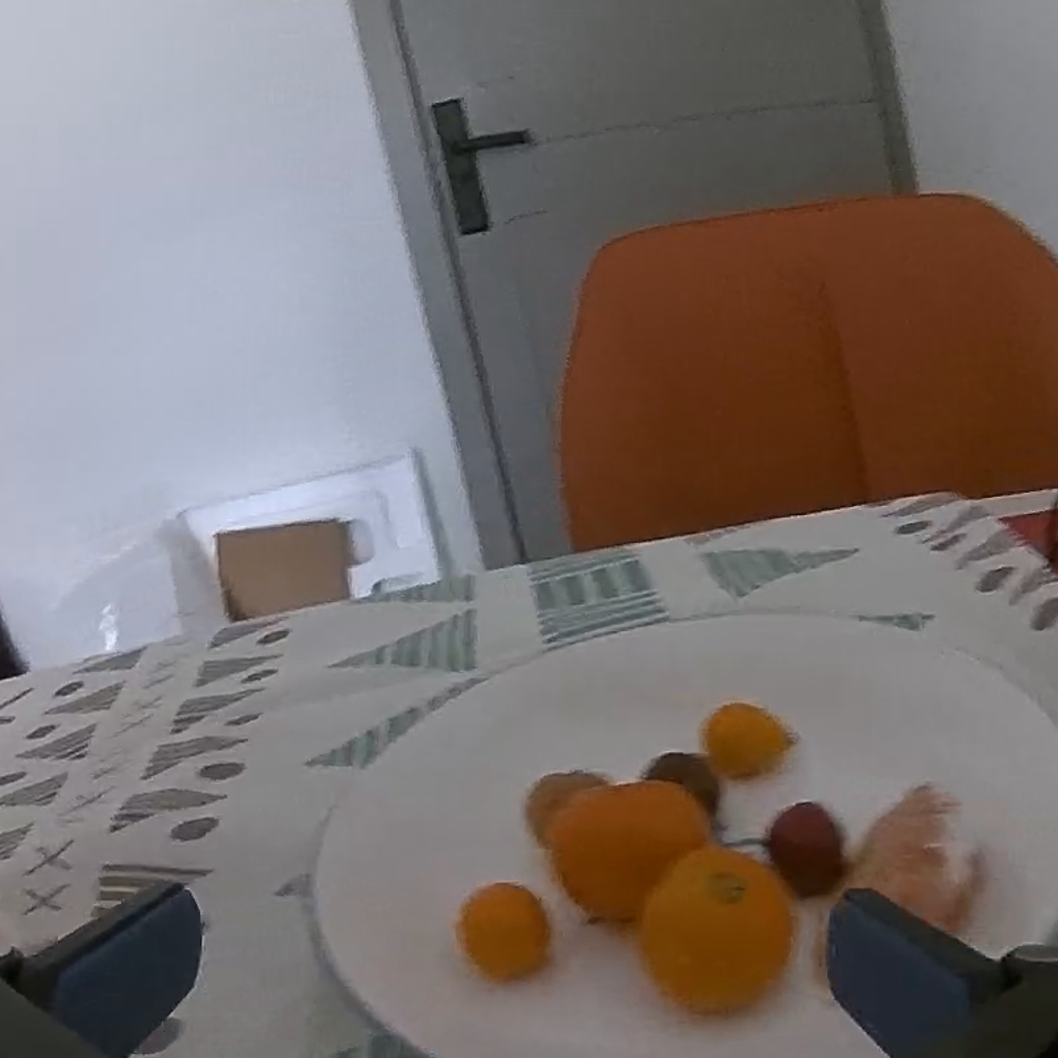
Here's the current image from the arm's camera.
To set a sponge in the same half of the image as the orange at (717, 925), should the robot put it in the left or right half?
Right.
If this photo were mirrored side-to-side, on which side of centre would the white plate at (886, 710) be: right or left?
Left.
